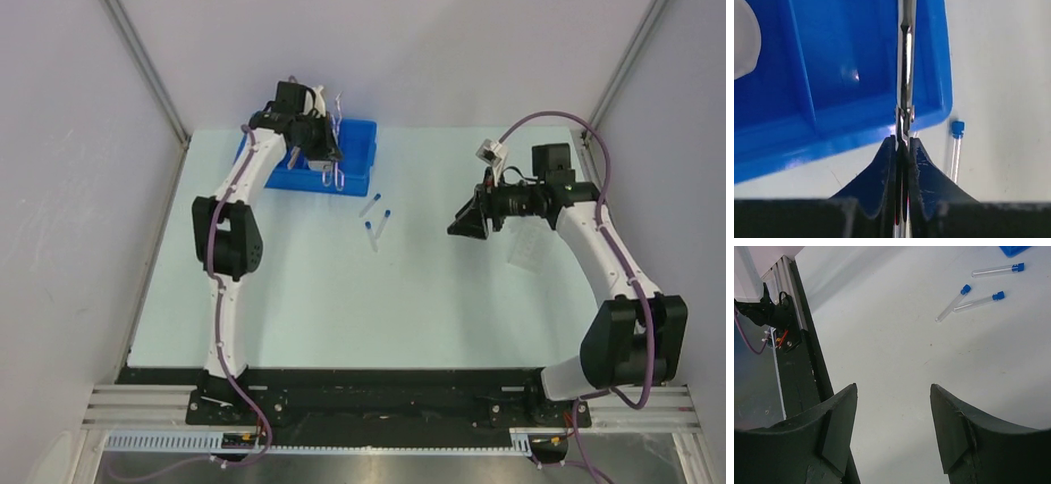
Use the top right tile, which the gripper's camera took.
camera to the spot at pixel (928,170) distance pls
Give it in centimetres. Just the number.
10.0
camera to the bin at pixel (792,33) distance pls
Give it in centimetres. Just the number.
20.5
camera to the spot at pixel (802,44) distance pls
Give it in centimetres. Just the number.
24.5
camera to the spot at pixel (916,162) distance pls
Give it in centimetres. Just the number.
10.8
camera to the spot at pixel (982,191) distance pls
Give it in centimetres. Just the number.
36.2
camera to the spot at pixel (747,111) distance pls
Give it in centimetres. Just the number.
23.4
